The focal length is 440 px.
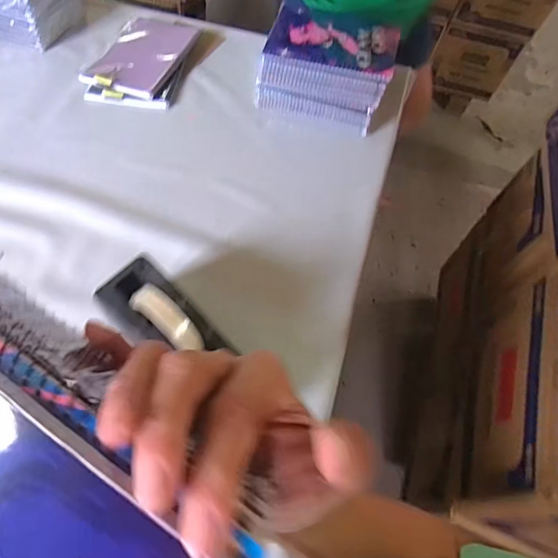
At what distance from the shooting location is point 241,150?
0.687 metres

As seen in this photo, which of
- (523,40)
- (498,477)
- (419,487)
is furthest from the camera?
(523,40)

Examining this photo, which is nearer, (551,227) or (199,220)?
(199,220)

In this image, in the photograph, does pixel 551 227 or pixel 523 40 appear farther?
pixel 523 40

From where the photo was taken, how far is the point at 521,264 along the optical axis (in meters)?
0.910

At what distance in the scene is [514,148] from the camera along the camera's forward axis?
6.130ft

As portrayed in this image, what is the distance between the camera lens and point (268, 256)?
610 millimetres

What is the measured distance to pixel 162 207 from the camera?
632mm

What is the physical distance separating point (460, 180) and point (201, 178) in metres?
1.377

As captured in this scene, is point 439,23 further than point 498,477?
Yes

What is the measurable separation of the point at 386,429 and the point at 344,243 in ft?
2.786

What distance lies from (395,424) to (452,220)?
0.810 meters

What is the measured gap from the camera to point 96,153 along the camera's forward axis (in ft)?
2.146

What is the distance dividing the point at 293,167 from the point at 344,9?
15.50 inches

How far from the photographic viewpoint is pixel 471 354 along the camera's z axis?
100.9cm

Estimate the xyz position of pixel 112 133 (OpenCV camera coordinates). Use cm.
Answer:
(-27.7, -24.2, 67.3)

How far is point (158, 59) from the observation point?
739 mm

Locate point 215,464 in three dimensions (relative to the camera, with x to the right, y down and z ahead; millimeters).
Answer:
(-21, 58, 142)

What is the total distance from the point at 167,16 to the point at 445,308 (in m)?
1.014

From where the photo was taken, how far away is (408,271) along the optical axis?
156.1cm

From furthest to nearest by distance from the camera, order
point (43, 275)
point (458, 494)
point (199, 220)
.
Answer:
point (458, 494)
point (199, 220)
point (43, 275)

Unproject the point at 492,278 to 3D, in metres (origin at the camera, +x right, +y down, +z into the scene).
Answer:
(0.460, -0.008, 1.031)

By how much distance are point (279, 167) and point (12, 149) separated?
0.438m
